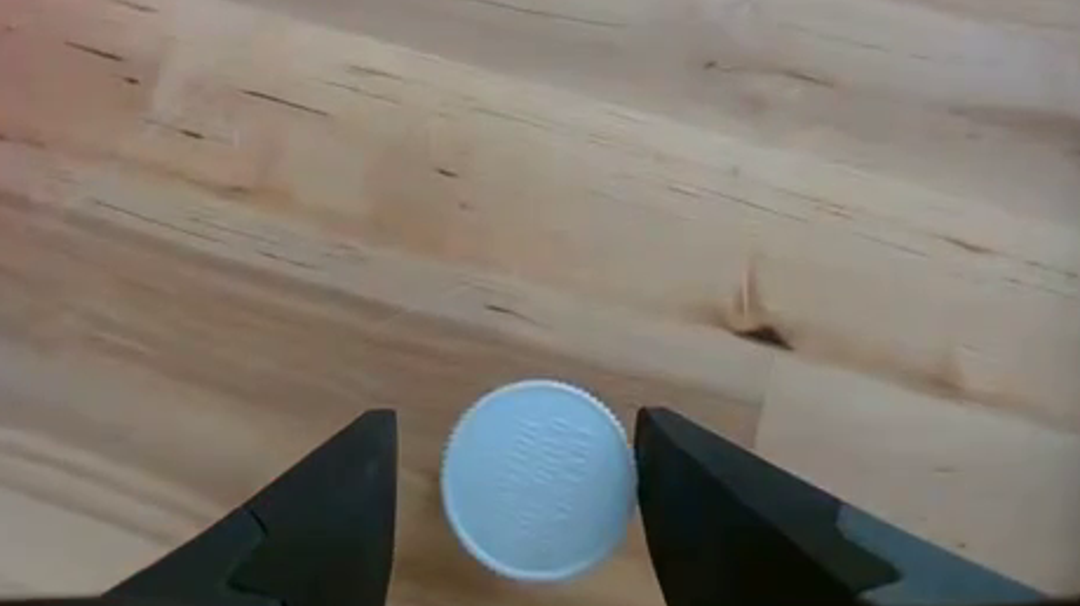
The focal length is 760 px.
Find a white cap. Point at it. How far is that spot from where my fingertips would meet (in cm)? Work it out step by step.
Where the fingertips would meet: at (530, 438), depth ≈ 10.9 cm
White cap: at (541, 470), depth ≈ 9.7 cm
Forward = object depth - fingertip depth = 9.7 - 10.9 = -1.2 cm
Right of the fingertips ≈ 0.0 cm
Down from the fingertips ≈ 0.2 cm
Total distance = sqrt(forward^2 + right^2 + down^2) = sqrt((-1.2)^2 + 0.0^2 + 0.2^2) = 1.2 cm
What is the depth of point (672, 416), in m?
0.102
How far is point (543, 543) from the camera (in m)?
0.095
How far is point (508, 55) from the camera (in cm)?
16.8
